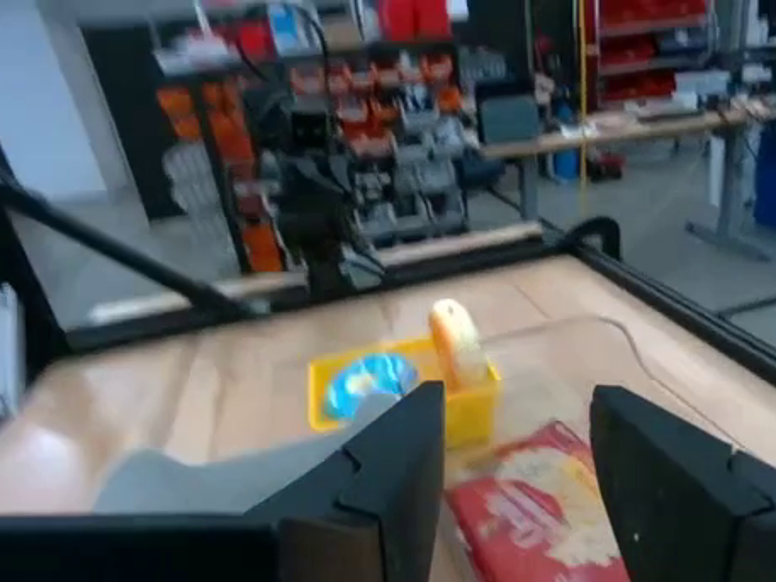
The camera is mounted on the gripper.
the packet at pixel (537, 499) left or right of hand: right
depth reading for the packet at pixel (537, 499): 0.331 metres
Wrist camera up/down from the tool axis toward the packet at pixel (537, 499): down
